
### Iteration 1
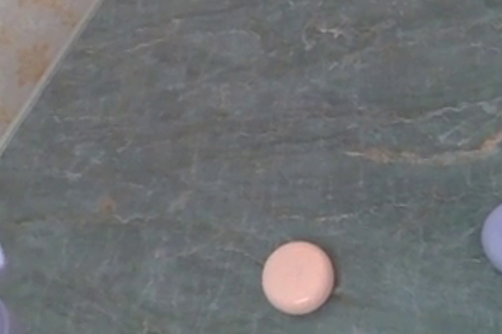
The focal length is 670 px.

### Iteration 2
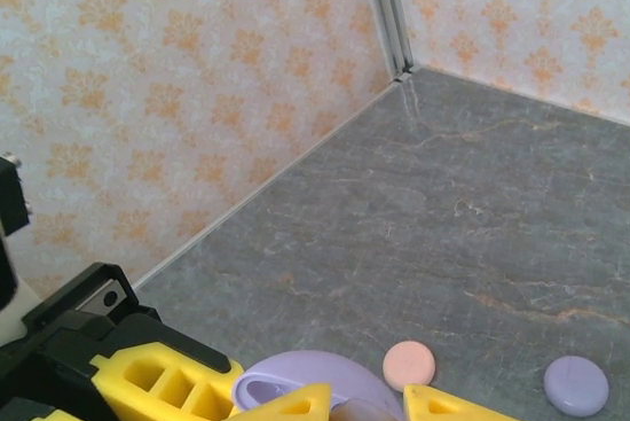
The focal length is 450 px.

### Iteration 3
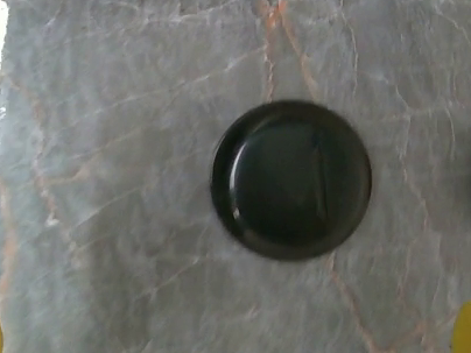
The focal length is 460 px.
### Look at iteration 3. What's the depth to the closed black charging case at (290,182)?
13.7 centimeters

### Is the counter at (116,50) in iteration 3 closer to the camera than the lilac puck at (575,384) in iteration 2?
Yes

